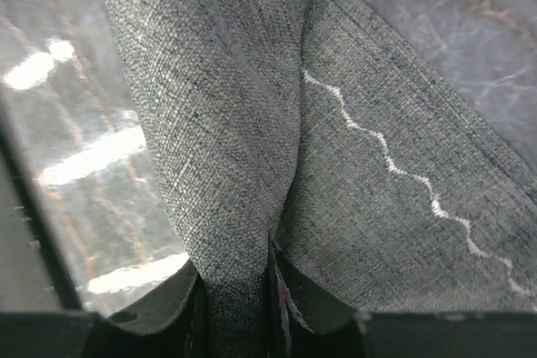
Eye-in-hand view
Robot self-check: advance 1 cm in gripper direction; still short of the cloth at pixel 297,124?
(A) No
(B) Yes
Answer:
B
